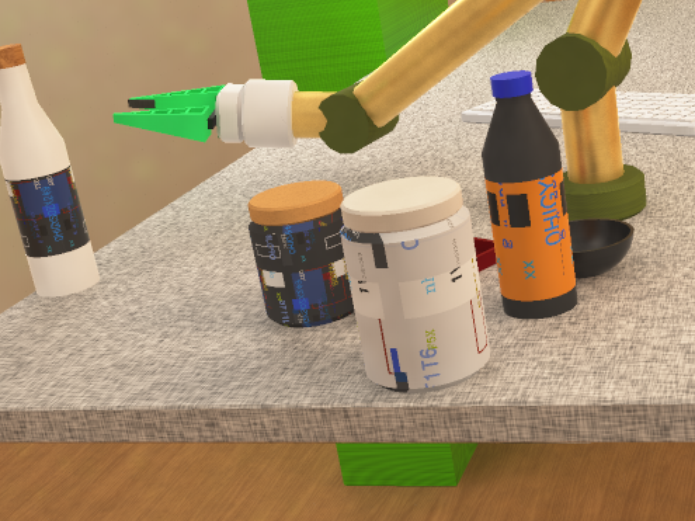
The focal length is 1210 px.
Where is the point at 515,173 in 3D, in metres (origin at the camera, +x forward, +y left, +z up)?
(0.861, -0.121, 0.063)

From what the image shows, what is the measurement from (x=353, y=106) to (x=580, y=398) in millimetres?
609

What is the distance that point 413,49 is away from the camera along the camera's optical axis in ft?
3.985

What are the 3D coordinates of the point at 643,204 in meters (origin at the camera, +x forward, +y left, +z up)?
(1.090, -0.271, 0.052)

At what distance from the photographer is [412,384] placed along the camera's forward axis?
0.803 m

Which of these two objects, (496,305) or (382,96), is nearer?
(496,305)

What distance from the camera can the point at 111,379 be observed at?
933 mm

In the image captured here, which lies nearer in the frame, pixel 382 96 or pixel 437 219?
pixel 437 219

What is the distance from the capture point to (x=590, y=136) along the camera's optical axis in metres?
1.070

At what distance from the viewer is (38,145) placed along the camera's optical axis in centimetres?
112.0

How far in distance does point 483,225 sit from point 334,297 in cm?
23.9

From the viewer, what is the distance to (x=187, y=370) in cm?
92.5

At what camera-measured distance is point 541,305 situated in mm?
892

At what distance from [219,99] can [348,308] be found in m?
0.436

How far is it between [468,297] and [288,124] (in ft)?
1.842

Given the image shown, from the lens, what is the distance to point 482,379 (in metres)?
0.812

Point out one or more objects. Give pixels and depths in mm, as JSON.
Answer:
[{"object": "bottle", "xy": [527, 204], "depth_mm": 867}, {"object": "jar", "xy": [414, 284], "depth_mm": 779}]

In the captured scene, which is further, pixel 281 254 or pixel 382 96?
pixel 382 96
